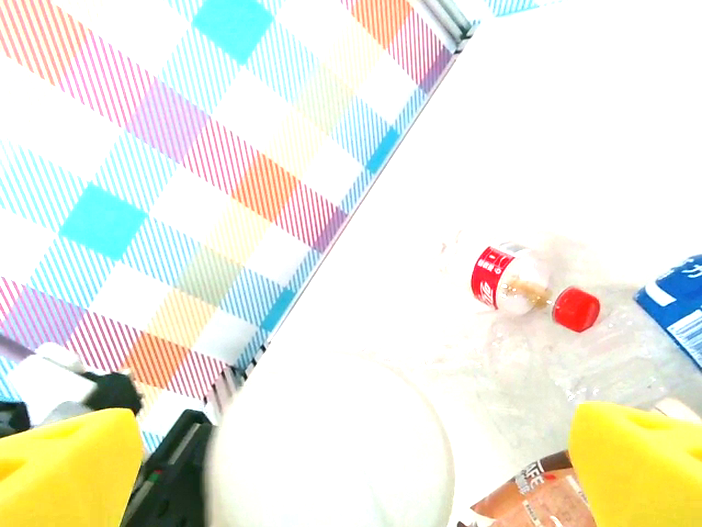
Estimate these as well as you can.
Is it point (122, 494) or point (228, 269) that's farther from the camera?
Point (228, 269)
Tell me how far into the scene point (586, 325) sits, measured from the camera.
Approx. 0.315 metres
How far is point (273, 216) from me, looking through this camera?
Approx. 0.729 metres
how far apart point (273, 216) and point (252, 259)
Approx. 0.081 metres
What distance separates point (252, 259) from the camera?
Approx. 0.737 metres
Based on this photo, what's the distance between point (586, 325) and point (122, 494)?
Approx. 0.318 metres
